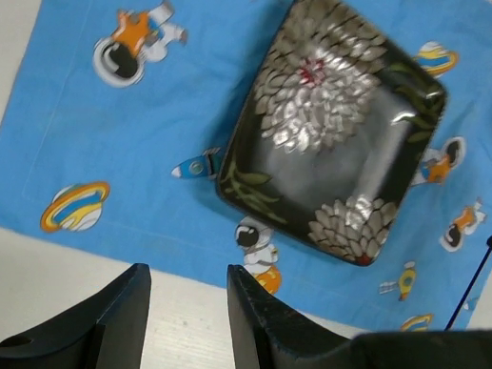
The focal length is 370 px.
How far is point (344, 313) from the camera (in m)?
0.397
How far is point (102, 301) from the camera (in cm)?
10.1
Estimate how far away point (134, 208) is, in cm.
30.9
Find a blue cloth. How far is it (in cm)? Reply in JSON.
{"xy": [106, 136], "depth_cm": 29.1}
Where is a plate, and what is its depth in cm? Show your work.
Position in the image: (341, 115)
Edges: (287, 233), (378, 29)
Size in the image = sqrt((378 - 287)^2 + (233 - 29)^2) = 223 px
True size: about 19.3 cm
Depth = focal length * true size / size in the image = 370 * 19.3 / 223 = 32.0 cm
